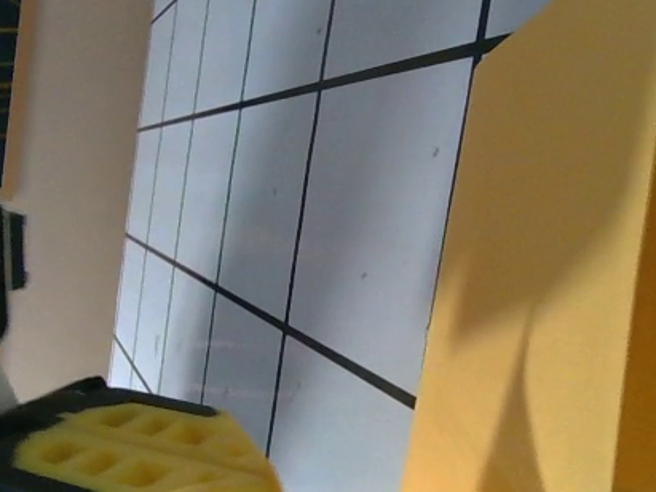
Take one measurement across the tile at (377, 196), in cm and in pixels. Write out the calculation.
Real size ~ 9.4 cm
Edges: (350, 357), (398, 75)
Size in the image = sqrt((398 - 350)**2 + (357 - 75)**2) = 286 px
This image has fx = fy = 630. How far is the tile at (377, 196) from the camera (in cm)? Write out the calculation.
Depth = focal length * real size / size in the image = 630 * 9.4 / 286 = 20.7 cm
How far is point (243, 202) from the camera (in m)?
0.323
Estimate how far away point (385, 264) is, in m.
0.201
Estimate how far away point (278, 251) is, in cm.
27.8
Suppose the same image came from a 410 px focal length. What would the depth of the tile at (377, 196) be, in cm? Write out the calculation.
Depth = focal length * real size / size in the image = 410 * 9.4 / 286 = 13.5 cm
